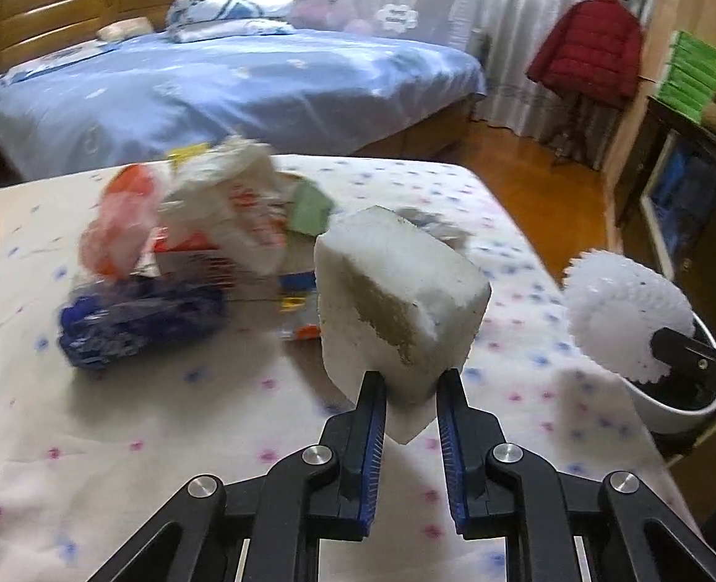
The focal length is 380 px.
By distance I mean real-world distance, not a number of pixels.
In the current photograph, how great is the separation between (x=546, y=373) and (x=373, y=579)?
17.3cm

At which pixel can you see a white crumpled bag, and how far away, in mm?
[226, 207], 206 mm

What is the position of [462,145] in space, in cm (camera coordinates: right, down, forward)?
(52.4, -75.3, 191.7)

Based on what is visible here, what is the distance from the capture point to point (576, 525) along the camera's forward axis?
6.2 centimetres

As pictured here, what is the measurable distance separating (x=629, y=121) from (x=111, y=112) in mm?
1916

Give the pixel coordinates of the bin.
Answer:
(678,406)

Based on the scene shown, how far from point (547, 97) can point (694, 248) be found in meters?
1.972

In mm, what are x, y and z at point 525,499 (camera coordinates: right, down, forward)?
(30, 39, 63)

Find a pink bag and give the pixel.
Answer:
[120, 226]

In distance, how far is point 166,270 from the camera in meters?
0.227

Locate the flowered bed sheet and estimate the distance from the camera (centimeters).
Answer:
(95, 448), 17.5 centimeters

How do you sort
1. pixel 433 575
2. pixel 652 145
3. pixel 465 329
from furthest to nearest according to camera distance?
pixel 652 145
pixel 433 575
pixel 465 329

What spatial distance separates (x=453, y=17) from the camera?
5.083 feet

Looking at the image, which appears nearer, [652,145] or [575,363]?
[575,363]

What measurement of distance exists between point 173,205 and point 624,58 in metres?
2.099

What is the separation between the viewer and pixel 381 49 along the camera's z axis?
1.079 m

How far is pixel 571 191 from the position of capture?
1699 mm

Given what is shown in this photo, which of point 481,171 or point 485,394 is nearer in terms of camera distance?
point 485,394

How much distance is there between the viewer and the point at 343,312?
124mm

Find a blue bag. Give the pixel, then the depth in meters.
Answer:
[138,316], 0.209 meters

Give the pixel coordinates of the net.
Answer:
(628,319)

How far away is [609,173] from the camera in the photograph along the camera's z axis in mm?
1605

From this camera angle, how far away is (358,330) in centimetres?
12.2
